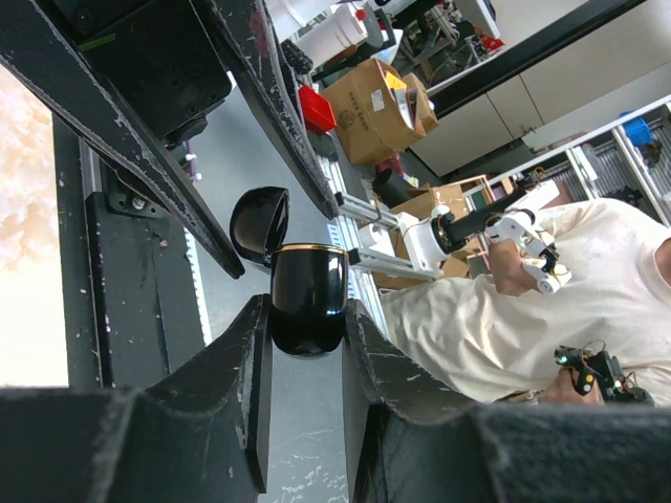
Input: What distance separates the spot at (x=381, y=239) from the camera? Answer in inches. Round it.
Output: 41 inches.
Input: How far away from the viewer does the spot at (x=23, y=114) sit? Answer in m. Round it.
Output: 0.43 metres.
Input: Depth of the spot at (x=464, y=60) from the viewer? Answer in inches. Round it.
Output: 203 inches.
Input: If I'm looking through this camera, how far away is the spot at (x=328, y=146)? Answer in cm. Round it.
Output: 100 centimetres.
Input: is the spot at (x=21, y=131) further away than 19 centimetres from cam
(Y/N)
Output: Y.
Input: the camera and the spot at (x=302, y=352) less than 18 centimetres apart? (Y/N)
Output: Y.
